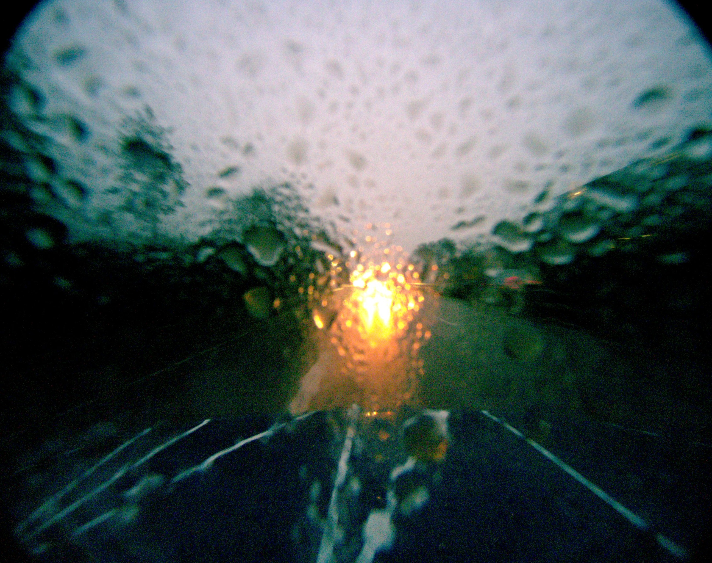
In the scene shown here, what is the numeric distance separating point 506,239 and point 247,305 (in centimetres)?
4323

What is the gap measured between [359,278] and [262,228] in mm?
32596

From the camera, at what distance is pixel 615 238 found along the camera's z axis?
25.5m

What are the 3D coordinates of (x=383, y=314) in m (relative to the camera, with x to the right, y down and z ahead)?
(1.27, 1.47, 12.18)

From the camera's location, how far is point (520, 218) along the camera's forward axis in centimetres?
4398

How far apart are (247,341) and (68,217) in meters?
16.6

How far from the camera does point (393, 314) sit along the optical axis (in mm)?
12144

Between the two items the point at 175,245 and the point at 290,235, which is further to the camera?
the point at 290,235

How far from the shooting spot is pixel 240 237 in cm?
3572

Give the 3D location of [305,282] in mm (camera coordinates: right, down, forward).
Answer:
(-9306, -375, 44591)

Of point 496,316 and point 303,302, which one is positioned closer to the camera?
point 496,316

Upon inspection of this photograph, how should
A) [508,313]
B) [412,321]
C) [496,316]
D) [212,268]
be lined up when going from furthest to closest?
[212,268] > [508,313] > [496,316] > [412,321]

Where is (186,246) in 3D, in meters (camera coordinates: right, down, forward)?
(-12.97, -2.85, 18.95)

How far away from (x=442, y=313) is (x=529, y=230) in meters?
40.2

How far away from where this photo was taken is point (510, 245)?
148ft

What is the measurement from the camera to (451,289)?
22814mm

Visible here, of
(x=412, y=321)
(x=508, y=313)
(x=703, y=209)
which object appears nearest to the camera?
(x=412, y=321)

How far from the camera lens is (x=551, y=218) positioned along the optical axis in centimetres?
5985

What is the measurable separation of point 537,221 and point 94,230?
8175cm

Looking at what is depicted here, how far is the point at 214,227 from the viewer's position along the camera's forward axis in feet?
106

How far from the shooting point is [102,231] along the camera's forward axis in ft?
56.2

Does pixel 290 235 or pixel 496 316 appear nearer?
pixel 496 316

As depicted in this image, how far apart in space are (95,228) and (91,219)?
972 mm
